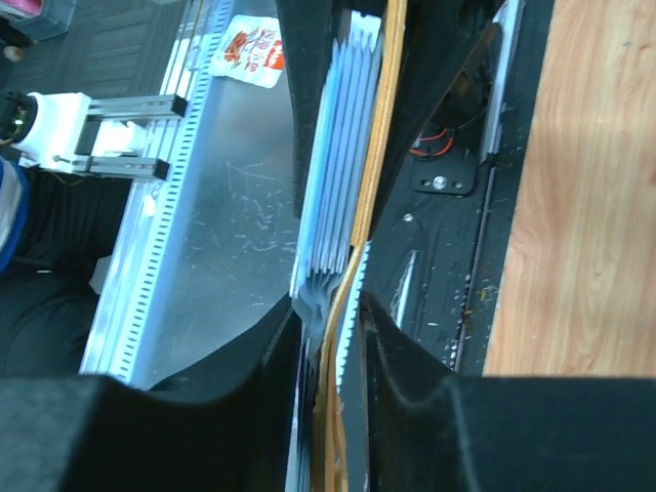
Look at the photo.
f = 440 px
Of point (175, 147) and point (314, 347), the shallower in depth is point (314, 347).
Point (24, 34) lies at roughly 313.4 cm from the camera.
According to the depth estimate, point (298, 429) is 11.6 cm from the camera.
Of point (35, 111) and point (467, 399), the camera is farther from point (35, 111).
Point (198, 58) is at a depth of 74.7 cm.
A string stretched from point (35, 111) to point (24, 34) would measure 306.6 cm.
